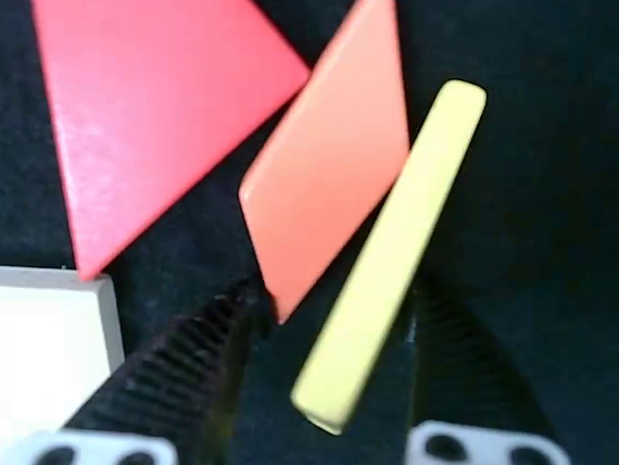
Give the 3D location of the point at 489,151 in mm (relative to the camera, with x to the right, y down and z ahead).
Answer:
(37, -17, 103)

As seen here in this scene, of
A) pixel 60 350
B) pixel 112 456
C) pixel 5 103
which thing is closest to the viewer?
pixel 112 456

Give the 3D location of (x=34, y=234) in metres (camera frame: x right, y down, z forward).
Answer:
(-0.063, 0.000, 0.113)

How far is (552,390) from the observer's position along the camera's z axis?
0.132 m

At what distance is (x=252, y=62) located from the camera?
91mm

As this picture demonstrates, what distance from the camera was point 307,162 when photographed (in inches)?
3.88

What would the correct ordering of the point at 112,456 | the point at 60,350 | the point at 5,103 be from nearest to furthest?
the point at 112,456, the point at 5,103, the point at 60,350

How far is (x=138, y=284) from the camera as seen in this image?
0.390ft

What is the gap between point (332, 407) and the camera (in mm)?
95

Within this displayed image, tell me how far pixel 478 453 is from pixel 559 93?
0.222ft

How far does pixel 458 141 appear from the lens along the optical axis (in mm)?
96

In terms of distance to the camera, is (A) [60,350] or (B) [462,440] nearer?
(B) [462,440]

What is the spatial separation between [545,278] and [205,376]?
7.9cm

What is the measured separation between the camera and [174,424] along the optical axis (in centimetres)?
8.4

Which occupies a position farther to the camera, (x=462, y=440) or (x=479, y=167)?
(x=479, y=167)

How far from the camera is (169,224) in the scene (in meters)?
0.111

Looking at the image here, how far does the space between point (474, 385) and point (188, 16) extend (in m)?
0.083

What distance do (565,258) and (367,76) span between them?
0.062 meters

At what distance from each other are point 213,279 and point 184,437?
4.3 cm

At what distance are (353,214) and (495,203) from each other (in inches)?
1.23

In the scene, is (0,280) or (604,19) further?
(0,280)

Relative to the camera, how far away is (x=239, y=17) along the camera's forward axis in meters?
0.087

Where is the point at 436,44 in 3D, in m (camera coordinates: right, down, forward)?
(0.024, -0.036, 0.093)
